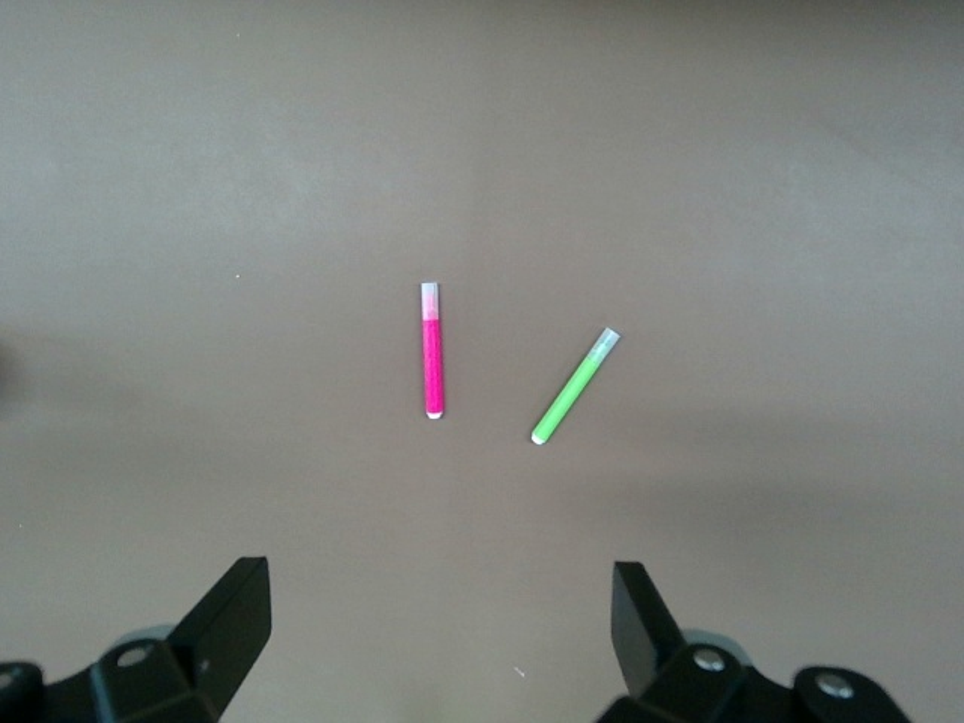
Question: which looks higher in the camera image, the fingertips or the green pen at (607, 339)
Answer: The green pen at (607, 339)

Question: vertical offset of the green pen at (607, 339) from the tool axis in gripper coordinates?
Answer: 3.7 centimeters up

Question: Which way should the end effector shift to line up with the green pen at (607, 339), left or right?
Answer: Right

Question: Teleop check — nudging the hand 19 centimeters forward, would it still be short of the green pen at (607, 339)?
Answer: Yes

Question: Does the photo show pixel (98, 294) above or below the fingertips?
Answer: Above

